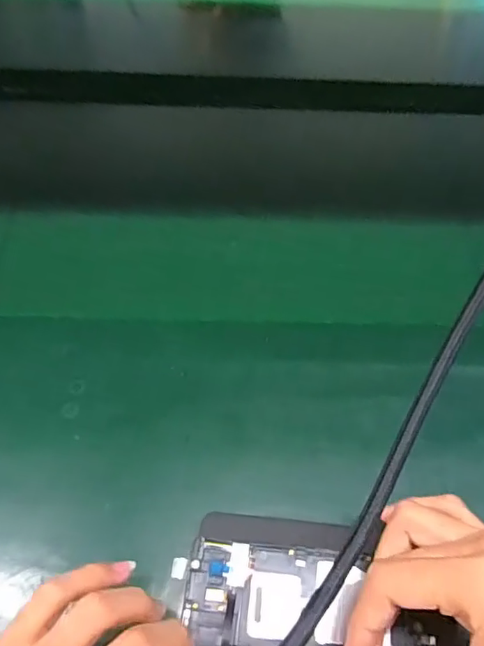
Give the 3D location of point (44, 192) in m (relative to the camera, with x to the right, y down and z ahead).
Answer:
(-0.236, -0.156, 0.628)

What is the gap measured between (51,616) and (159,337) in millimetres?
216

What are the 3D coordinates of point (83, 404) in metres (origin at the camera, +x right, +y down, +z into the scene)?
(-0.117, 0.060, 0.387)

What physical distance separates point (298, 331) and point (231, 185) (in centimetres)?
36.7

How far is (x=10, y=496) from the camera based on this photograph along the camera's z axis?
354mm

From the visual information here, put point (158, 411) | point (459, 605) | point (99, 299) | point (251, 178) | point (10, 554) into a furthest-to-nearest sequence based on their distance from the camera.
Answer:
1. point (251, 178)
2. point (99, 299)
3. point (158, 411)
4. point (10, 554)
5. point (459, 605)

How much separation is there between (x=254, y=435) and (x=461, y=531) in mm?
159

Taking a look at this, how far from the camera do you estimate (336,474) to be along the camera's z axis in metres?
0.357

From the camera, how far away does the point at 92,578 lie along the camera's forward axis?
0.266 meters

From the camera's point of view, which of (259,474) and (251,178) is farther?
(251,178)

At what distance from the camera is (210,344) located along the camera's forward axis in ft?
1.375

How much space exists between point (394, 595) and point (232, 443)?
0.165 m

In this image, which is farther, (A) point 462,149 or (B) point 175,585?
(A) point 462,149

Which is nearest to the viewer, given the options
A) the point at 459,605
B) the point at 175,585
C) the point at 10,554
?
the point at 459,605

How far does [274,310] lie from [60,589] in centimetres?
25.8

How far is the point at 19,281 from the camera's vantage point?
0.458 m

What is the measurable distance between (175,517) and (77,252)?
256 millimetres

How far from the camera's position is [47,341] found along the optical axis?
1.357ft

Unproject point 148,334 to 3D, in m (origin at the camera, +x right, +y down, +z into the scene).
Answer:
(-0.075, 0.009, 0.422)

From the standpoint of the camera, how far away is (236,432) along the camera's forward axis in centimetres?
38.1

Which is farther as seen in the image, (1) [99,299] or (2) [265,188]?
(2) [265,188]

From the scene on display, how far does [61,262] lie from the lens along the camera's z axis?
469 millimetres

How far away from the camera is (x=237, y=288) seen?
0.453 metres
